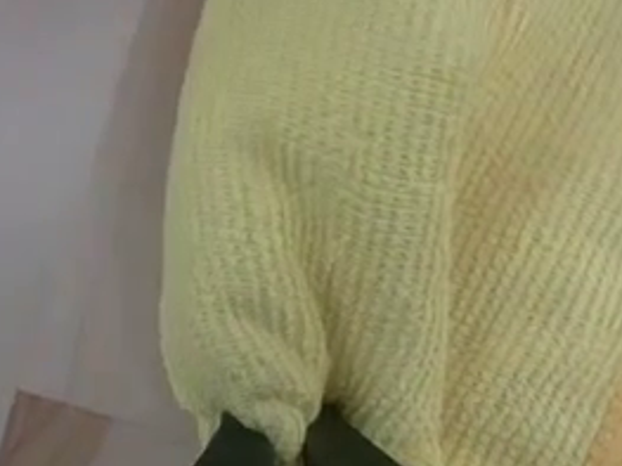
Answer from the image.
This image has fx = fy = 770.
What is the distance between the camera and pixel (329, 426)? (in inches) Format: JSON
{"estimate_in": 3.9}
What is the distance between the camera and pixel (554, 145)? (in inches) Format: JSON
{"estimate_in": 4.4}
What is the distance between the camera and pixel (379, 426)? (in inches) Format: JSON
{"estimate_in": 3.8}
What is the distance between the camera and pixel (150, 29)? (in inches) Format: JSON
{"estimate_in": 4.4}
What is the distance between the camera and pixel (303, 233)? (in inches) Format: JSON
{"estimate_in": 3.9}
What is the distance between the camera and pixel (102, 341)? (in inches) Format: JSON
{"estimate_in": 3.9}
